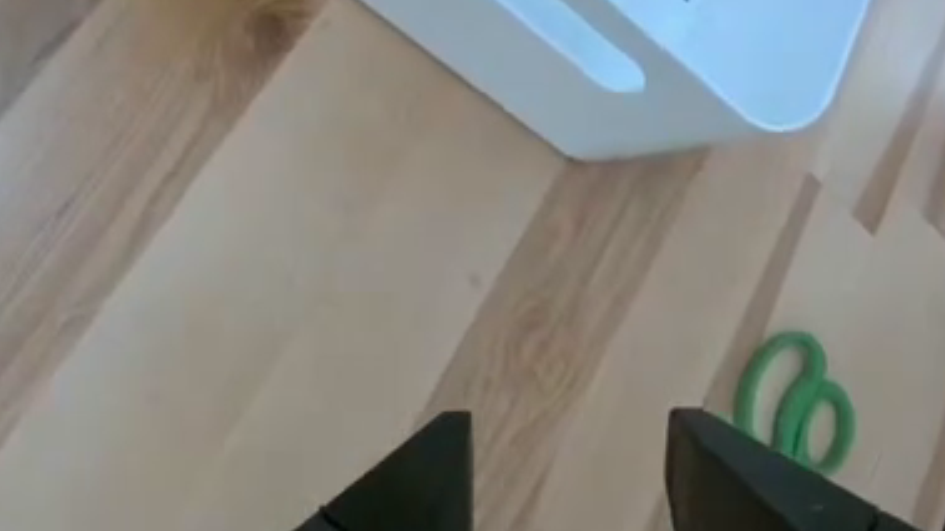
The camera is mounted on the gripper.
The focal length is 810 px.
Keeping the gripper still, would the green scissors need to go left to be in line with it? Answer yes or no.
yes
Is a 10 inches forward movement of the gripper going to undershoot the green scissors with the fingertips? Answer yes or no.
no
